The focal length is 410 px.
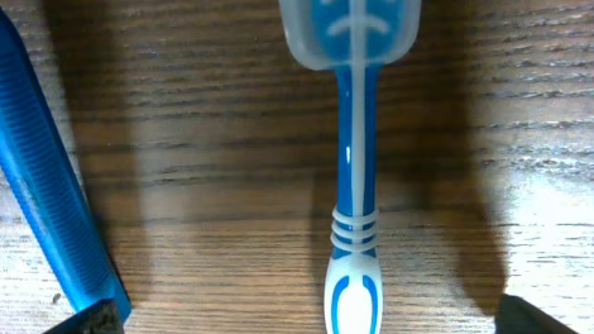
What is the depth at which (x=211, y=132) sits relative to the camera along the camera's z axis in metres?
0.09

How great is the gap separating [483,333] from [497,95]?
62mm

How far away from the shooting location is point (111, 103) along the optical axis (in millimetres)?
92

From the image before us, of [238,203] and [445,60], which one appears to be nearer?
[445,60]

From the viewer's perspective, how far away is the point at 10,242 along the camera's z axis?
0.376 feet

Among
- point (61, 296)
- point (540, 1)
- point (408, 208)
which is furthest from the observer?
point (61, 296)

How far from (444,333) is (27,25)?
0.401 feet

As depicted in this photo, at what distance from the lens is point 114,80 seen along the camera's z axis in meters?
0.09

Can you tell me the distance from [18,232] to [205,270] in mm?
54

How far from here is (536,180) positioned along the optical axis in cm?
8.5

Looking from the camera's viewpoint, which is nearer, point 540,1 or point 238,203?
point 540,1

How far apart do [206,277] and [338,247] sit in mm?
44

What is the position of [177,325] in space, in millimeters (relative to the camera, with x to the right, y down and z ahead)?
(-35, 46, 119)

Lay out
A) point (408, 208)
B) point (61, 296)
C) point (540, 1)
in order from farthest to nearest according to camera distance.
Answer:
point (61, 296)
point (408, 208)
point (540, 1)

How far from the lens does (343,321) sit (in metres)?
0.09

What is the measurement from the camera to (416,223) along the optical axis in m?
0.09

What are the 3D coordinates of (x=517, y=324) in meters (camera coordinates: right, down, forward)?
(0.043, 0.031, 0.079)

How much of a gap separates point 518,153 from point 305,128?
44 mm

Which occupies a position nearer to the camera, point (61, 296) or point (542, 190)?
point (542, 190)

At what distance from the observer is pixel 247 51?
0.08 meters

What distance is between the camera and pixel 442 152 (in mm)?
86

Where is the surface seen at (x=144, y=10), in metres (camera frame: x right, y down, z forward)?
(-0.031, -0.031, 0.082)

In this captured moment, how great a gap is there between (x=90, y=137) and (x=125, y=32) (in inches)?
1.07
